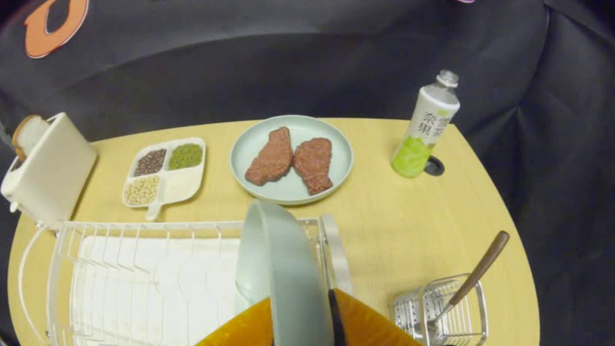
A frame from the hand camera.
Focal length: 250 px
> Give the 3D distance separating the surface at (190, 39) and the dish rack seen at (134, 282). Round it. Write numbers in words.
Fifty-three centimetres.
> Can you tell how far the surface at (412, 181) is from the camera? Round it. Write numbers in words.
Forty-two centimetres.
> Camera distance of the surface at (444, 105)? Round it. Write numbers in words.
Twenty-nine centimetres.
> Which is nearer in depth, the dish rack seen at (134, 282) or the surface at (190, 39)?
The dish rack seen at (134, 282).
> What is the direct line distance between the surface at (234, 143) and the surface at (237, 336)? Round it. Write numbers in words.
Thirty-nine centimetres.
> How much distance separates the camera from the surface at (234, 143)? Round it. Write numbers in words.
Forty-three centimetres.
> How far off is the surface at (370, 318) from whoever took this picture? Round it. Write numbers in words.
Nine centimetres.
